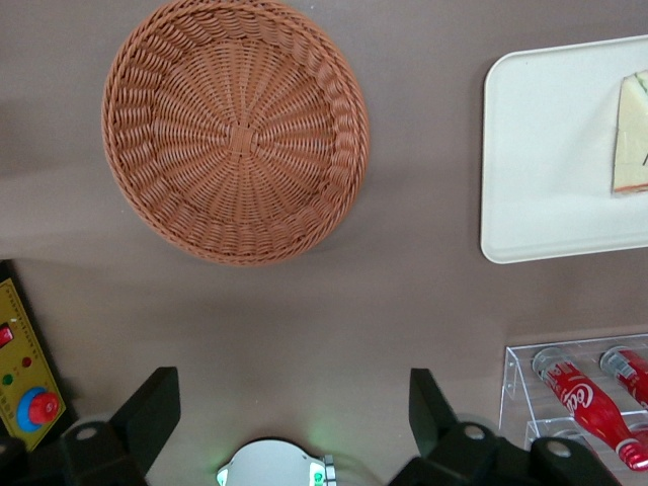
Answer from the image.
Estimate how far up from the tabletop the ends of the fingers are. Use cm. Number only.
36.7

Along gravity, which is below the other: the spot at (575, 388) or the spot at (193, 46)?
spot at (193, 46)

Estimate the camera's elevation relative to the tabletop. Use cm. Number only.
50.0

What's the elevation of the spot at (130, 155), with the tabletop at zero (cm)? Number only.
3.9

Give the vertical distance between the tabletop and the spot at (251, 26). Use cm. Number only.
3.2

